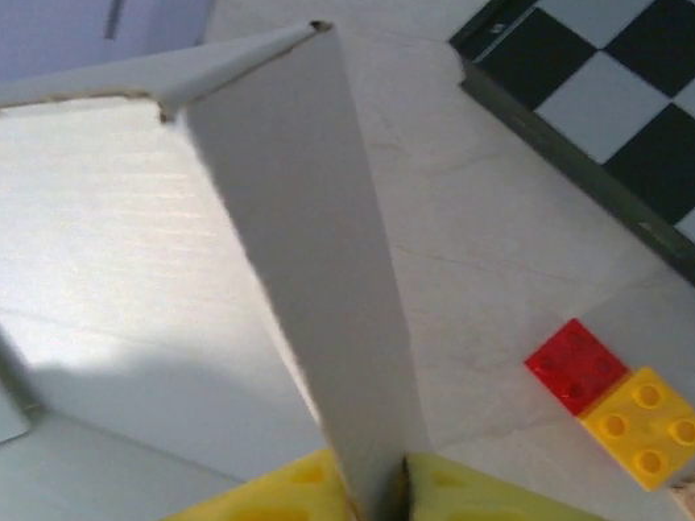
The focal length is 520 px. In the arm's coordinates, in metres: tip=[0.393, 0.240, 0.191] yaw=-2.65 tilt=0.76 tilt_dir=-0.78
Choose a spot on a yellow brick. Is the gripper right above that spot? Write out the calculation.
Yellow brick: pixel (645, 425)
Spot straight below the gripper: (379, 478)
Offset right in the picture ≈ 0.066 m
Offset up in the picture ≈ 0.008 m
Picture right, in the arm's axes = (cos(yaw), sin(yaw)) = (cos(-2.65), sin(-2.65)) = (-0.882, -0.472)
Picture up, in the arm's axes = (-sin(yaw), cos(yaw)) = (0.472, -0.882)
Move = offset right × picture right + offset up × picture up = 0.066 × (-0.882, -0.472) + 0.008 × (0.472, -0.882) = (-0.054, -0.038) m
Target = tip + move = (0.393, 0.240) + (-0.054, -0.038) = (0.339, 0.202) m
Length of the move = √((-0.054)² + (-0.038)²) = 0.066 m
Lined up (within 0.02 m)? 0.066 ≥ 0.02, so no
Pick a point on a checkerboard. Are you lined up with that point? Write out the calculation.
Checkerboard: pixel (660, 66)
Spot straight below the gripper: (379, 478)
Offset right in the picture ≈ 0.095 m
Offset up in the picture ≈ 0.158 m
Picture right, in the arm's axes = (cos(yaw), sin(yaw)) = (cos(-2.65), sin(-2.65)) = (-0.882, -0.472)
Picture up, in the arm's axes = (-sin(yaw), cos(yaw)) = (0.472, -0.882)
Move = offset right × picture right + offset up × picture up = 0.095 × (-0.882, -0.472) + 0.158 × (0.472, -0.882) = (-0.009, -0.184) m
Target = tip + move = (0.393, 0.240) + (-0.009, -0.184) = (0.384, 0.056) m
Length of the move = √((-0.009)² + (-0.184)²) = 0.184 m
Lined up (within 0.02 m)? 0.184 ≥ 0.02, so no
